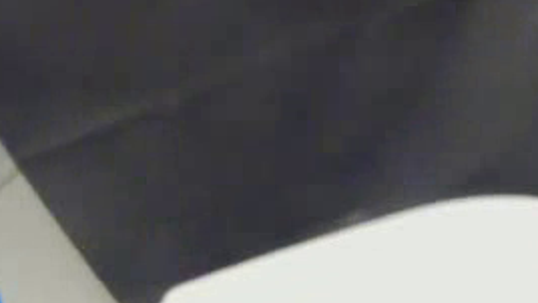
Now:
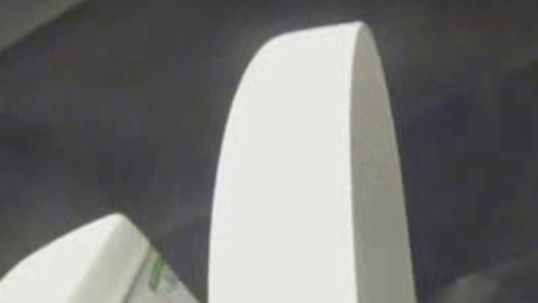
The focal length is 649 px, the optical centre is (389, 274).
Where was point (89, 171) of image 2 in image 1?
[9, 80]
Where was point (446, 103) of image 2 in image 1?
[324, 38]
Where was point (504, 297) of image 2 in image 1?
hidden
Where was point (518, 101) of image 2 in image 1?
[397, 40]
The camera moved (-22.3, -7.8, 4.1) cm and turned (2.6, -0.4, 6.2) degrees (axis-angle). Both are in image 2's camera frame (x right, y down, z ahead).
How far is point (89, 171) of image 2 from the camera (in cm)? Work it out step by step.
Match in image 1: (9, 80)
Lens distortion: too large to triangulate
Depth by eye: about 85.6 cm
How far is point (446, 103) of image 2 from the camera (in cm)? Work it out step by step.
Match in image 1: (324, 38)
Lens distortion: too large to triangulate
Depth by eye: about 92.7 cm
